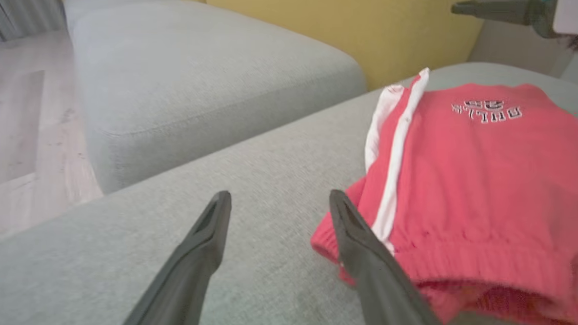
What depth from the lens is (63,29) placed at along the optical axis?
218.3 centimetres

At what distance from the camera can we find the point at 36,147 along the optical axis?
85.2 cm

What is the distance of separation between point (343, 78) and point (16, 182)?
3.324ft

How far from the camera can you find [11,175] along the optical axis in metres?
0.742

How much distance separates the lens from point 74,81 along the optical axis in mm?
1276

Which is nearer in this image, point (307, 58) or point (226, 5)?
point (307, 58)

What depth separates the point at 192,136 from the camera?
0.381 meters

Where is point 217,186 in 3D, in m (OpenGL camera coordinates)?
(-0.059, -0.020, -0.203)

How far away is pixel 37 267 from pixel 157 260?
0.080 meters

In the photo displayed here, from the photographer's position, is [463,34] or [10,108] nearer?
[463,34]

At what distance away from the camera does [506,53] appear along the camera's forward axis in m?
0.649

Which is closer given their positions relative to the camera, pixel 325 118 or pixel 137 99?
pixel 325 118

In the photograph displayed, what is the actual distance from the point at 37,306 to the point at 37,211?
75.9 cm

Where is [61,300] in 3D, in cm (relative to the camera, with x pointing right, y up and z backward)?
(-13.0, -7.9, -12.8)

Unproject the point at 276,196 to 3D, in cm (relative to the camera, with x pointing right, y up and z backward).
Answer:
(-1.0, -2.6, -19.2)

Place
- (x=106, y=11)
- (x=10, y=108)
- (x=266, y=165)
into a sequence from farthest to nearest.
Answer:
(x=10, y=108)
(x=106, y=11)
(x=266, y=165)

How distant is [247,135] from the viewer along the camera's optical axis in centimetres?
43.0

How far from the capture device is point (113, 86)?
0.418m

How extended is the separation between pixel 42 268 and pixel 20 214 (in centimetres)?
76.8

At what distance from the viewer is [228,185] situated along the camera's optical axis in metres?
0.204

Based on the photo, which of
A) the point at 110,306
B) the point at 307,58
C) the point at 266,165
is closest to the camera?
the point at 110,306

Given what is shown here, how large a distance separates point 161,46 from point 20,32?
2829 millimetres

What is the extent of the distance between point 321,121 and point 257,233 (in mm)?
165
